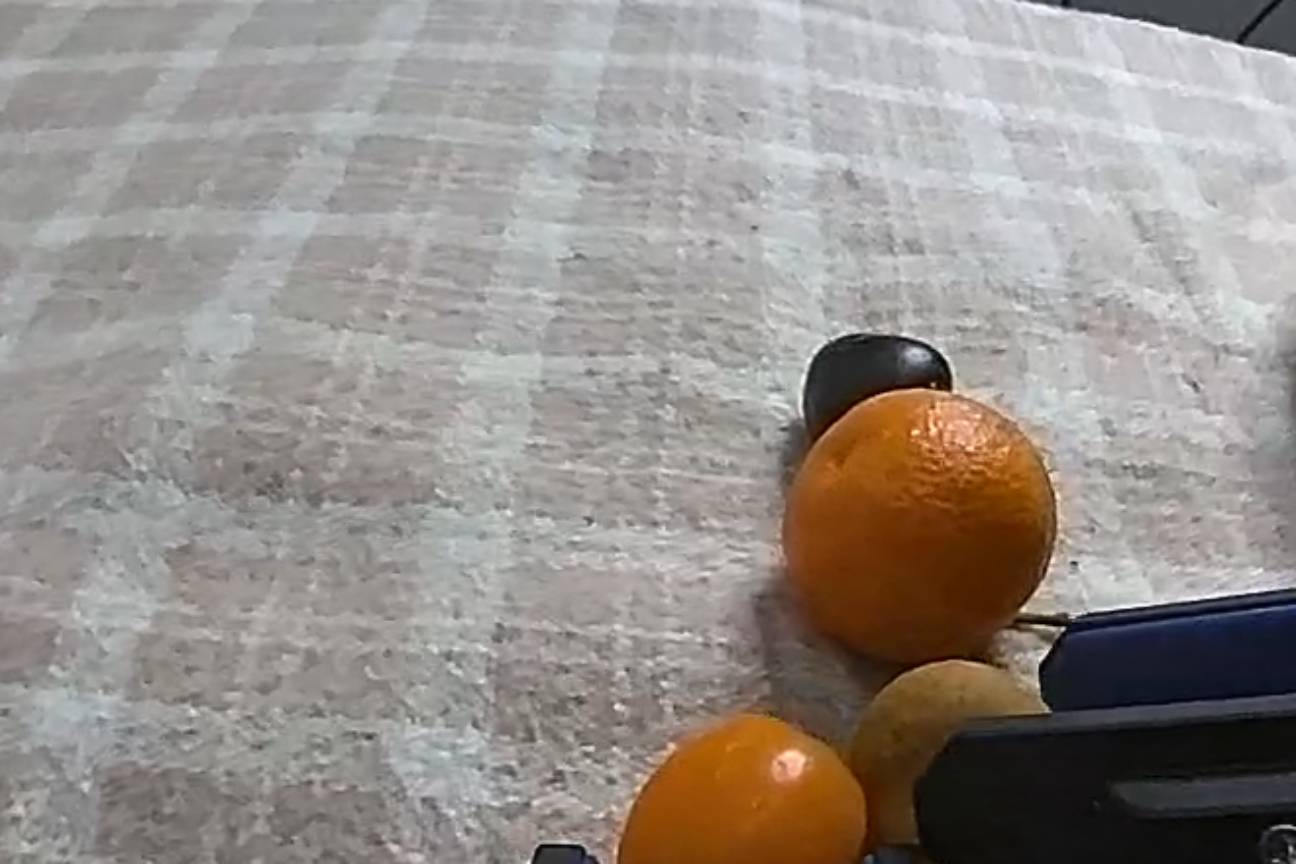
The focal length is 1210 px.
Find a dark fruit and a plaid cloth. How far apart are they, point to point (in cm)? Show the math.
Dark fruit: at (868, 360), depth: about 18.2 cm
Plaid cloth: at (181, 484), depth: about 16.5 cm
Offset in the image plane: about 10.4 cm
Depth offset = 18.2 - 16.5 = 1.7 cm
Distance = sqrt(offset in the image plane^2 + depth offset^2) = sqrt(10.4^2 + 1.7^2) = 10.5 cm
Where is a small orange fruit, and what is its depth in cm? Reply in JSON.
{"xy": [737, 857], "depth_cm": 12.0}
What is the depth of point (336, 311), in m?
0.197
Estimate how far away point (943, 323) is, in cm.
21.8
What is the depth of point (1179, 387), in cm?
21.8
